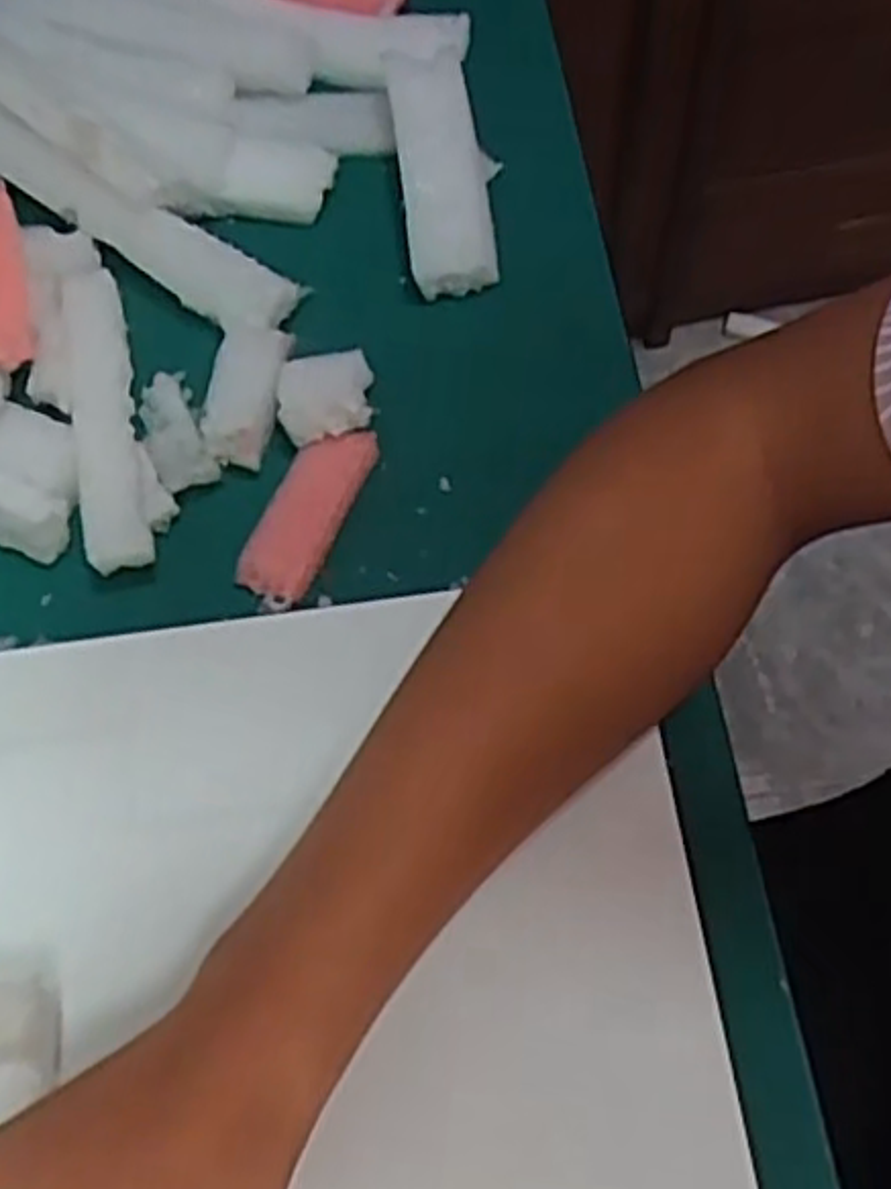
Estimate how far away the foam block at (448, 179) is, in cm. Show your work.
Opposite edges: (430, 59), (461, 296)
True size: about 9.7 cm
Size in pixels = sqrt((461 - 430)^2 + (296 - 59)^2) = 239 px
Focal length: about 1200 px
Distance from the camera = focal length * true size / size in pixels = 1200 * 9.7 / 239 = 48.7 cm
